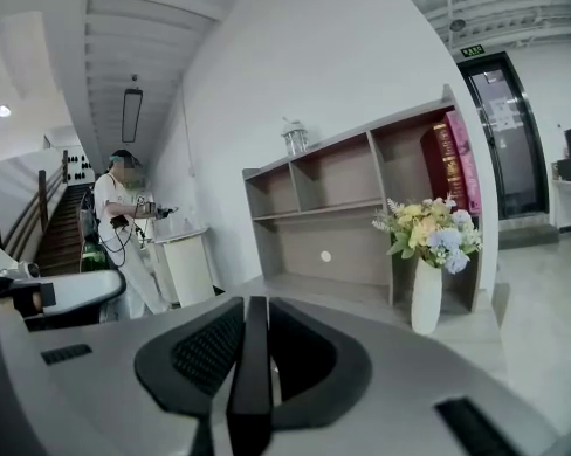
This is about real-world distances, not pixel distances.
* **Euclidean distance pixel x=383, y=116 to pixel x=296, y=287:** 0.770 meters.
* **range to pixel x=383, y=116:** 0.522 meters.
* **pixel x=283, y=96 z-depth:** 0.740 meters.
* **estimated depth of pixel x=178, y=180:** 1.933 meters.
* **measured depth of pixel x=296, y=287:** 0.811 meters.
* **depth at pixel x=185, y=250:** 1.113 meters.
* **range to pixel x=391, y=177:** 0.566 meters.
